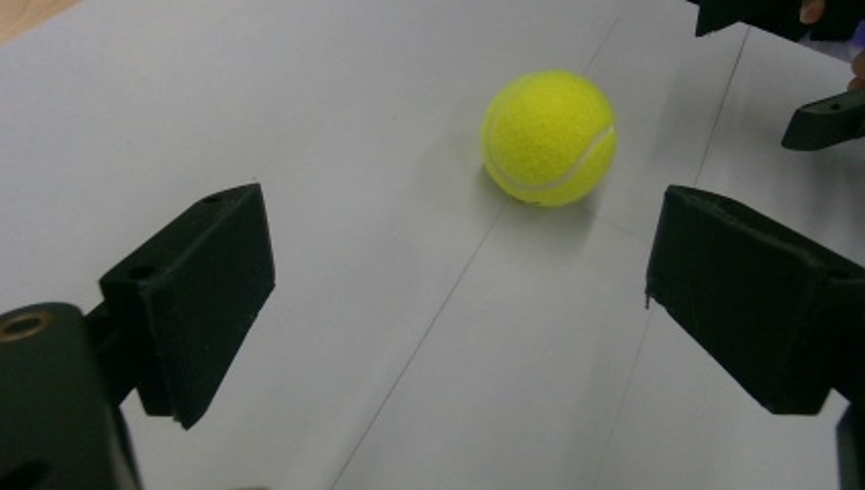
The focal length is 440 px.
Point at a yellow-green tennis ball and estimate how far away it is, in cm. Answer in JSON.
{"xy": [547, 133], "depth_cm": 19.5}
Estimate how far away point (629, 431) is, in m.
0.19
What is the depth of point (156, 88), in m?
0.25
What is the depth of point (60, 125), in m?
0.23
